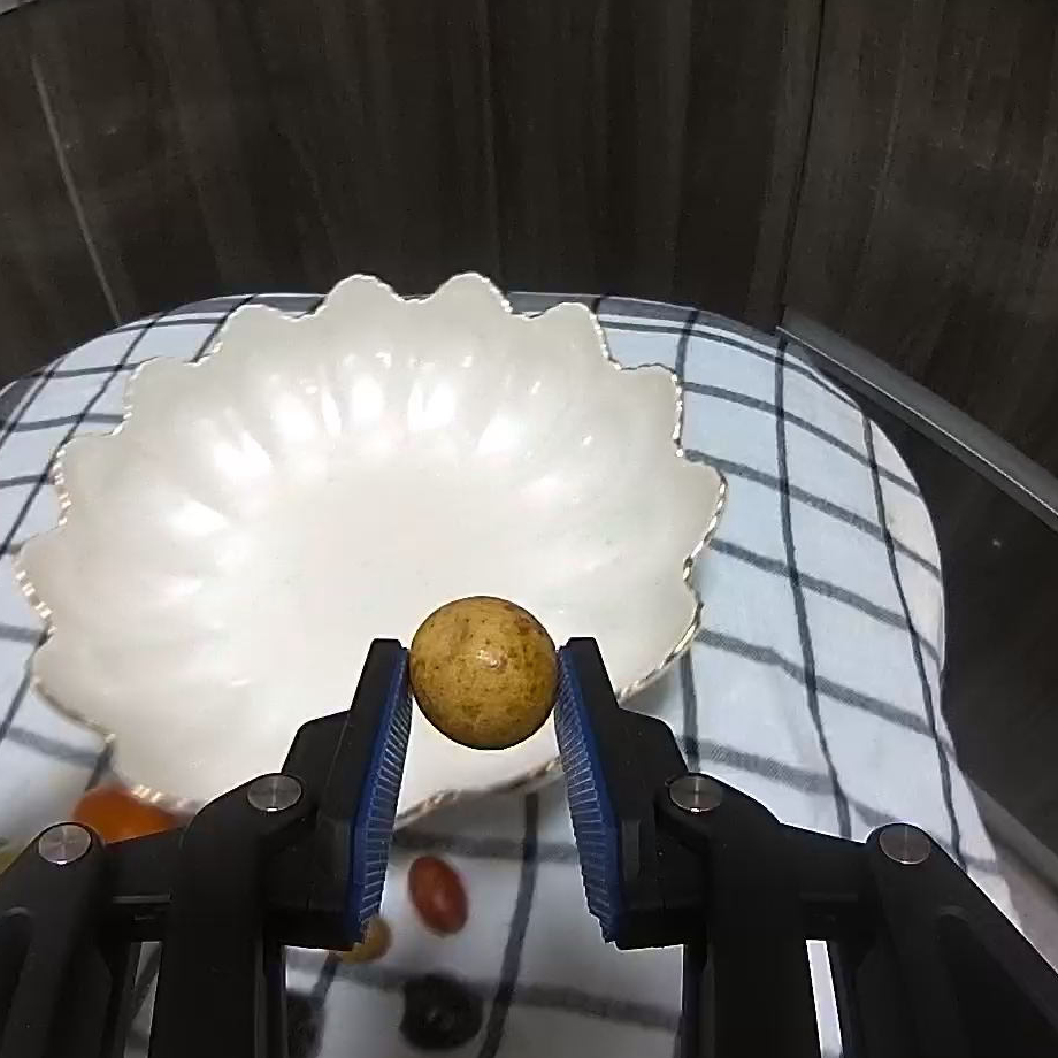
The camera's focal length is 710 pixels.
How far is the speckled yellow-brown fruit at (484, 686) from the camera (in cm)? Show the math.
Physical size: about 2.6 cm
Endpoints: (481, 596), (487, 750)
Size in the image = sqrt((487 - 481)^2 + (750 - 596)^2) = 154 px
Depth = focal length * physical size / size in the image = 710 * 2.6 / 154 = 12.0 cm
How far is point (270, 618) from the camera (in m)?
0.298
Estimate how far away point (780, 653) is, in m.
0.271
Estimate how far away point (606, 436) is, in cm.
32.0
